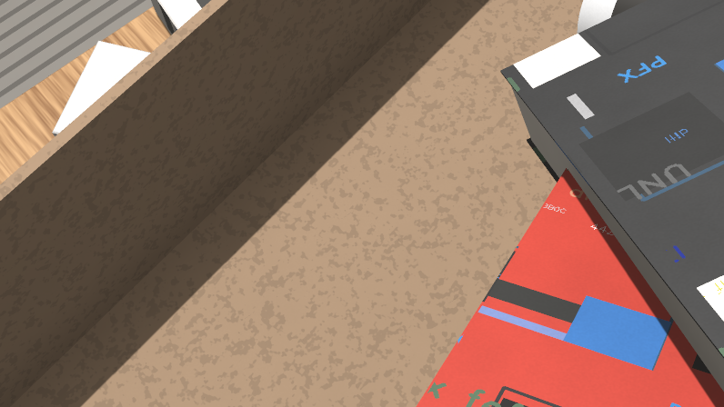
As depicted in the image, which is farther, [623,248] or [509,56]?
[509,56]

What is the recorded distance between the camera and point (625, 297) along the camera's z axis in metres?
0.274

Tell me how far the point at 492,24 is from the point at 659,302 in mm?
251

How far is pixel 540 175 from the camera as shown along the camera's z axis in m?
0.454

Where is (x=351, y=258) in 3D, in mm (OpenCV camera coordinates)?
(-5, 25, 441)

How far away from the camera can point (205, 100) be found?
39.2 centimetres

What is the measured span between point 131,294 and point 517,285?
0.218 meters

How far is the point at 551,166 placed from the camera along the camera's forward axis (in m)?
0.355

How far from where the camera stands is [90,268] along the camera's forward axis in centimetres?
40.1

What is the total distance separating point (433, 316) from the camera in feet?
1.400

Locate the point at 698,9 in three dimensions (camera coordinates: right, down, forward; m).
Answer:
(0.116, -0.067, 0.337)

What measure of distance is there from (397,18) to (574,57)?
0.156 m

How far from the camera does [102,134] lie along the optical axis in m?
0.352

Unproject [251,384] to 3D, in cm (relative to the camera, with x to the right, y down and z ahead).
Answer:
(-4.7, 7.7, 41.8)

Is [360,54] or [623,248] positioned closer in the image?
[623,248]

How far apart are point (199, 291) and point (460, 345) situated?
20.1cm

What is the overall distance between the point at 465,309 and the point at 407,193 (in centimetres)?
6.3

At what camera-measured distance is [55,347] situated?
16.46 inches

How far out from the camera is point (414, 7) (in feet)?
1.614

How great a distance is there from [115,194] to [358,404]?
5.22 inches
